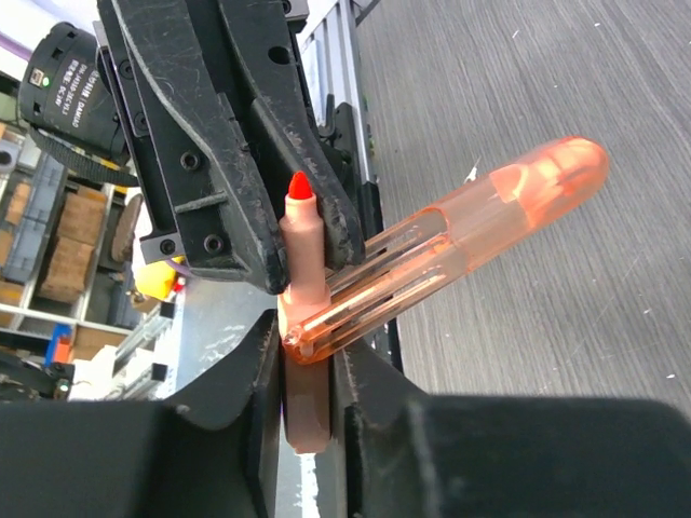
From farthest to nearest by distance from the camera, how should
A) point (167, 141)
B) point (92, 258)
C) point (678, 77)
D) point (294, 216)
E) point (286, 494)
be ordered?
point (92, 258)
point (286, 494)
point (678, 77)
point (167, 141)
point (294, 216)

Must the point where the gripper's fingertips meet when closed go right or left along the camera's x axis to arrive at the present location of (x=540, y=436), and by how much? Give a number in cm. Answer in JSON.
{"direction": "right", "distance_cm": 2.6}

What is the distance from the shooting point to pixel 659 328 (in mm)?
248

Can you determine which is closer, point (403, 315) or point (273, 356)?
point (273, 356)

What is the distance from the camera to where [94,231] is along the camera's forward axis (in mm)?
3932

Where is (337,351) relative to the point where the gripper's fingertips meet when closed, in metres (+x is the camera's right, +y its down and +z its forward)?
(0.011, 0.002, -0.039)

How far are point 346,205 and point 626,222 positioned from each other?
0.765 ft

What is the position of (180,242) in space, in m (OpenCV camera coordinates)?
(-0.062, -0.006, 0.171)

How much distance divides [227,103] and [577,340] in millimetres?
242

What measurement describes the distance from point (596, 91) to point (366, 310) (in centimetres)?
28.6

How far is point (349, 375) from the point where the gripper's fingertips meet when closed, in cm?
5.8

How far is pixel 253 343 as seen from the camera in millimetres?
110

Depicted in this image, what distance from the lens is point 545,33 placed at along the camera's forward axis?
1.189 feet

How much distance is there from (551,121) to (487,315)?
14.3cm

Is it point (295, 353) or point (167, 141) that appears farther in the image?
point (167, 141)

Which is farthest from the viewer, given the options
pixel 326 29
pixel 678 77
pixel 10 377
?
pixel 10 377

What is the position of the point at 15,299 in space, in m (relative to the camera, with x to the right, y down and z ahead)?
(-2.495, 0.305, 3.349)

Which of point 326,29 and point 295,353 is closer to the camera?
point 295,353

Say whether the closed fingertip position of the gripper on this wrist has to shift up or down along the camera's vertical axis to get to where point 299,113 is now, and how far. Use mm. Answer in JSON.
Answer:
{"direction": "up", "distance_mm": 60}

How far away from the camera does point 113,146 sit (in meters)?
0.228

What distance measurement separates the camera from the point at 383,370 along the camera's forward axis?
9.4 cm

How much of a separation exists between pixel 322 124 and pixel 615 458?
58.5 cm

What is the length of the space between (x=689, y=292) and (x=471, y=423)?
0.873 ft

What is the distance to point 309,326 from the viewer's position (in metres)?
0.111

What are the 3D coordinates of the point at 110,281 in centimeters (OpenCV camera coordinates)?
(-210.1, 19.7, 403.8)

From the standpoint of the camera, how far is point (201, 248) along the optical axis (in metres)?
0.162

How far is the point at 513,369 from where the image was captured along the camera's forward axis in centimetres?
30.2
